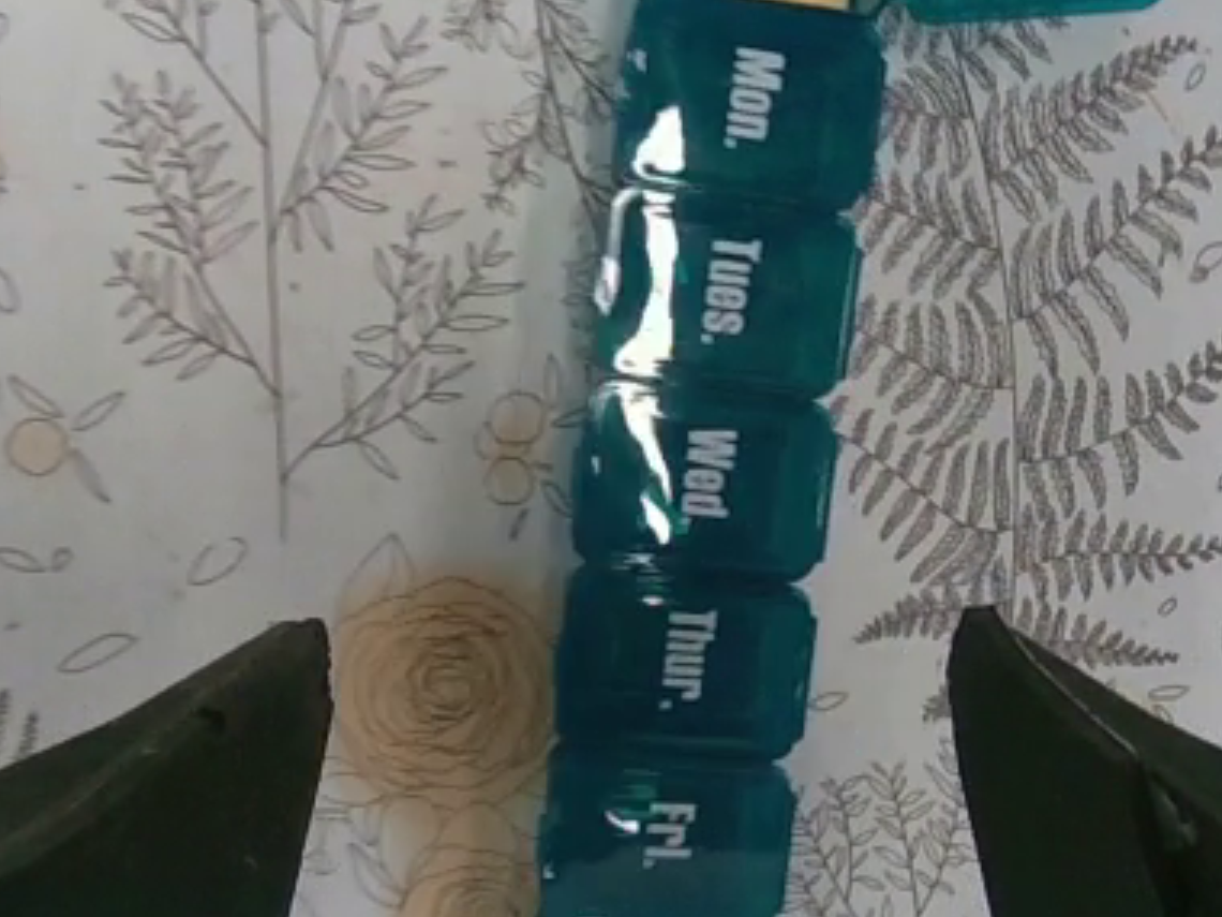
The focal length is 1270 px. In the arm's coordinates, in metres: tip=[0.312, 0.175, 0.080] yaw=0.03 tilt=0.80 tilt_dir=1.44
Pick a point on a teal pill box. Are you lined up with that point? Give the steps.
Teal pill box: pixel (673, 664)
Spot straight below the gripper: (597, 587)
Error right in the image ≈ 0.012 m
Error up in the image ≈ -0.012 m
Image right, in the arm's axes = (cos(yaw), sin(yaw)) = (cos(0.03), sin(0.03)) = (1.000, 0.030)
Image up, in the arm's axes = (-sin(yaw), cos(yaw)) = (-0.030, 1.000)
Move = error right × image right + error up × image up = 0.012 × (1.000, 0.030) + (-0.012) × (-0.030, 1.000) = (0.012, -0.012) m
Goal = tip + move = (0.312, 0.175) + (0.012, -0.012) = (0.324, 0.163) m
Distance to move = √(0.012² + (-0.012)²) = 0.017 m
Lined up (within 0.02 m)? 0.017 < 0.02, so yes
